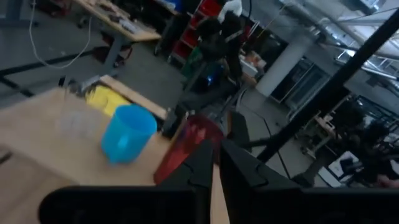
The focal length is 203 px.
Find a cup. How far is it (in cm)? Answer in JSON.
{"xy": [74, 121], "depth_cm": 41.8}
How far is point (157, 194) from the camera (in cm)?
3.5
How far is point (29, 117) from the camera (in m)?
0.366
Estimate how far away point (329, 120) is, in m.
4.891
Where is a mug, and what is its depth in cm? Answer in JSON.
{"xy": [128, 132], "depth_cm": 36.2}
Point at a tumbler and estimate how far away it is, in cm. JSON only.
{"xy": [186, 146], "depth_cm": 36.7}
